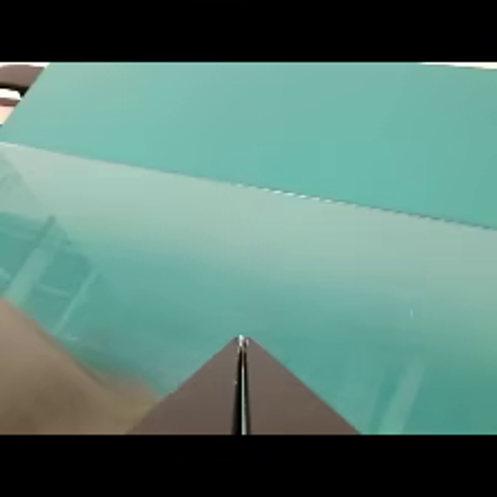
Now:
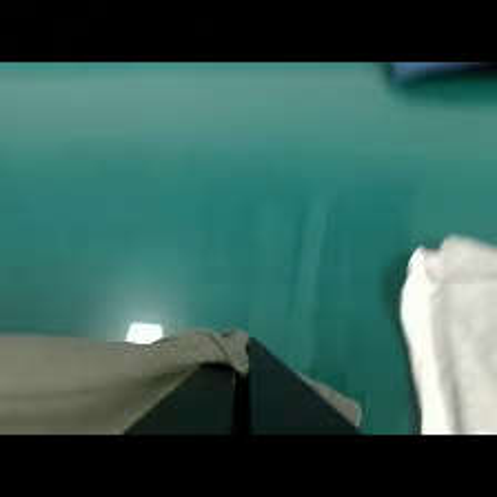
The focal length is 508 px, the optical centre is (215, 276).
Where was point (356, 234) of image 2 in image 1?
out of view
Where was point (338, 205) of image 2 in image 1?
out of view
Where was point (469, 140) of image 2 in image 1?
out of view
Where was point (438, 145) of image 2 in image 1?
out of view
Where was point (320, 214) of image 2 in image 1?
out of view
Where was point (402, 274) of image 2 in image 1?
out of view
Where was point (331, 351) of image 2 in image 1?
out of view
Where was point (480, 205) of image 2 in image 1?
out of view
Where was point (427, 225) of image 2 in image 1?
out of view
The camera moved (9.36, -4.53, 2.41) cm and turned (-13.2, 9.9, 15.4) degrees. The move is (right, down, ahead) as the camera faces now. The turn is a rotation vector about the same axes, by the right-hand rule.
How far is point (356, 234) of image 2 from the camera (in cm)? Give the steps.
Match in image 1: out of view, so can't triangulate
Estimated depth: about 57.7 cm
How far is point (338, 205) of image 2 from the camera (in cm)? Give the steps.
Match in image 1: out of view, so can't triangulate
Estimated depth: about 59.0 cm
